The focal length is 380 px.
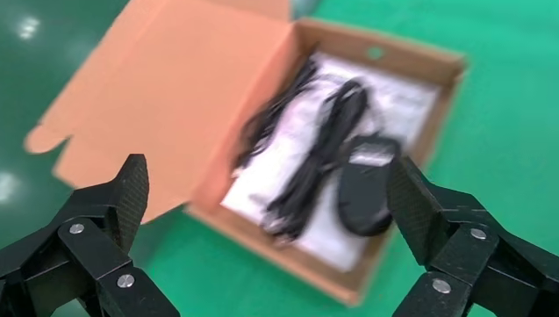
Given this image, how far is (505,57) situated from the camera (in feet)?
1.288

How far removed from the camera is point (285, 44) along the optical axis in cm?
42.7

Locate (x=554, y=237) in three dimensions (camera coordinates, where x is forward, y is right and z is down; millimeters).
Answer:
(330, 221, 64)

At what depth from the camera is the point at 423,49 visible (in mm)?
371

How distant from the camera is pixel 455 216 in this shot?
119 millimetres

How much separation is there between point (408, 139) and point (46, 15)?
22.59 inches

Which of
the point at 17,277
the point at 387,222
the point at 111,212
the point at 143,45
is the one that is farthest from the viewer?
the point at 143,45

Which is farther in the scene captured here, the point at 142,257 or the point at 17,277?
the point at 142,257

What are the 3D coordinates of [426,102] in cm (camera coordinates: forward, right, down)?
(39.1, 14.5, -5.6)

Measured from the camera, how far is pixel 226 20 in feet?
1.470

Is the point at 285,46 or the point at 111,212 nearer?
the point at 111,212

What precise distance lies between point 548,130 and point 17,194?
589 millimetres

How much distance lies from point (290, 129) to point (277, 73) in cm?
6.8

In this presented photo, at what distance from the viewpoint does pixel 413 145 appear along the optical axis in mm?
380

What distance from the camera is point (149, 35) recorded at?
0.466 meters

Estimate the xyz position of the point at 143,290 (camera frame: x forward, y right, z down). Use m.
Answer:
(0.082, -0.030, 0.029)

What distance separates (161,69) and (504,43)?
369mm

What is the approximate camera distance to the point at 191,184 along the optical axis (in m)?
0.384

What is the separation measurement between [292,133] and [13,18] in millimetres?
535

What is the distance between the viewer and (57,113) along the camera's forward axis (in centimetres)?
44.8

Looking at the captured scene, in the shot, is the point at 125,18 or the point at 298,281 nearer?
the point at 298,281

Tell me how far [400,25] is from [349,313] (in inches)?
12.09

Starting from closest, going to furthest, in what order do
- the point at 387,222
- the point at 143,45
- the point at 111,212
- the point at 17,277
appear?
the point at 17,277, the point at 111,212, the point at 387,222, the point at 143,45
